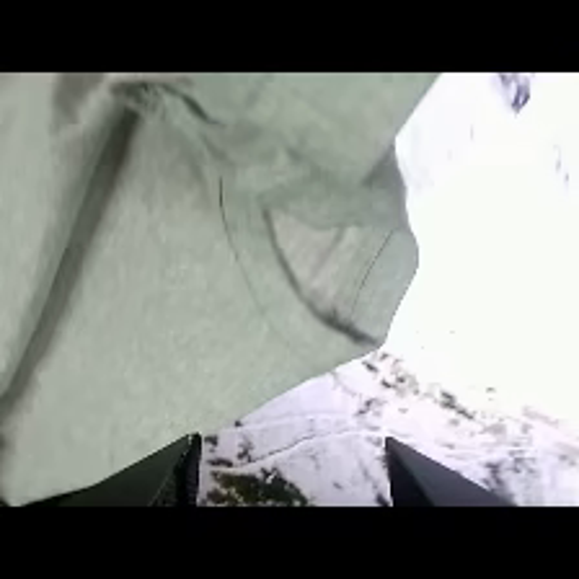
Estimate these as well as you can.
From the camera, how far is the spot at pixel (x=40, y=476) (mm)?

Its depth is about 442 mm.

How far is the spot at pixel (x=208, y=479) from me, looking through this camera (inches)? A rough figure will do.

I'd say 16 in.

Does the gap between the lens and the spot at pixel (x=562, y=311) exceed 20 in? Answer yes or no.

No.

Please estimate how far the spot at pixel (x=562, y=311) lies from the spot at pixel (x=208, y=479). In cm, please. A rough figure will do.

About 25 cm, straight-line.

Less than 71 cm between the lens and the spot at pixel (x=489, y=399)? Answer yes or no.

Yes.

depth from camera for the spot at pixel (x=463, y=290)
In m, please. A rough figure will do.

Around 0.33 m.

